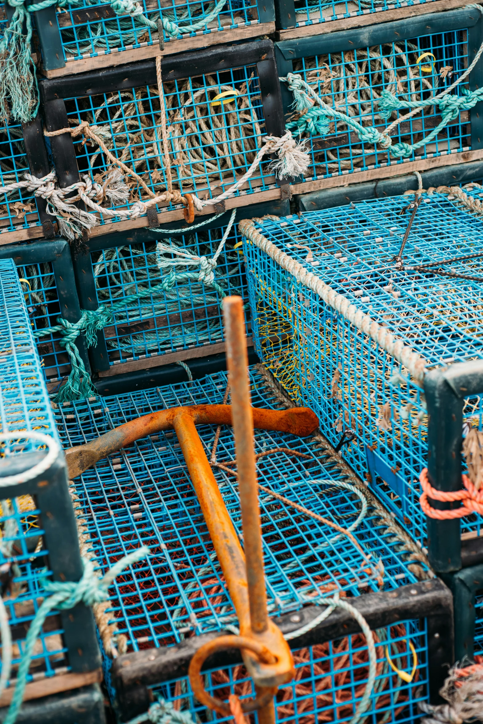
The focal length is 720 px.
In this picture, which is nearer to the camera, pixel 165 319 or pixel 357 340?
pixel 357 340

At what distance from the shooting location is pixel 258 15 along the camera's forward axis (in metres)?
2.54

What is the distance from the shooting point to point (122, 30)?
251cm

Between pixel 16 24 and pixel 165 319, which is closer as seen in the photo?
pixel 16 24

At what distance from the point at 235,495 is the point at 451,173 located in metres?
1.61

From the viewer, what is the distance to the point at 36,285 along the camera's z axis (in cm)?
271

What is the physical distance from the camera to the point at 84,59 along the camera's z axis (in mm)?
2445

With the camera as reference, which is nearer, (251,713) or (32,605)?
(32,605)

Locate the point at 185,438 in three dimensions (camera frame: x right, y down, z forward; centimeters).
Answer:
(-18, 24, 228)

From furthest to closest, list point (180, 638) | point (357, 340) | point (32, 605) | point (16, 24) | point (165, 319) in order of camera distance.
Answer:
point (165, 319) > point (16, 24) > point (357, 340) > point (180, 638) > point (32, 605)

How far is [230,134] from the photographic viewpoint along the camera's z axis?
271 cm

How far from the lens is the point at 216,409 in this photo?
245 cm

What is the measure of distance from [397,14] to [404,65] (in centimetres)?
24

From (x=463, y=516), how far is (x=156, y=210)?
161 cm

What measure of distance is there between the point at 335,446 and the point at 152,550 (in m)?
0.68

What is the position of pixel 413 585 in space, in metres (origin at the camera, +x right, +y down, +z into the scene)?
(0.40, 0.52, 1.68)

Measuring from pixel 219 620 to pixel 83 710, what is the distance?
36 cm

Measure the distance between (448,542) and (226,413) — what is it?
3.23 ft

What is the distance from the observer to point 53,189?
254cm

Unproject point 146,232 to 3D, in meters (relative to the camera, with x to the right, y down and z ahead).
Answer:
(-0.36, -0.49, 2.73)

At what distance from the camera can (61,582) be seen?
1.33 m

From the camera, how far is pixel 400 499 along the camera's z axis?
192 cm

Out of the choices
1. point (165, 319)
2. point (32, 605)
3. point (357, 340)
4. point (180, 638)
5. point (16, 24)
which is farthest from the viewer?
point (165, 319)
